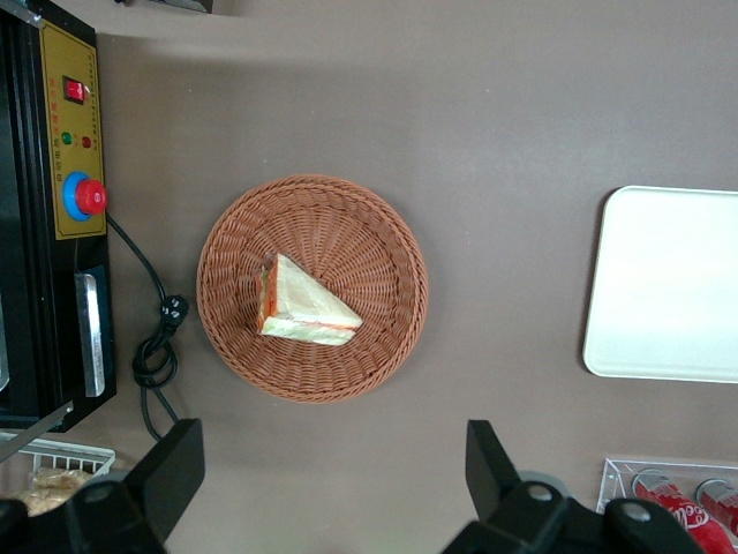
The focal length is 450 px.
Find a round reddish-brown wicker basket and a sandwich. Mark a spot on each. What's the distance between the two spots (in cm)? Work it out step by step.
Round reddish-brown wicker basket: at (326, 222), depth: about 58.4 cm
Sandwich: at (298, 311), depth: about 50.6 cm
Offset across the image: about 11.4 cm
Depth offset = 58.4 - 50.6 = 7.8 cm
Straight-line distance = sqrt(offset across the image^2 + depth offset^2) = sqrt(11.4^2 + 7.8^2) = 13.8 cm
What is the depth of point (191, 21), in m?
0.56
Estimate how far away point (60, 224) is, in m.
0.50
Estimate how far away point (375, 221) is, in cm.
56.5
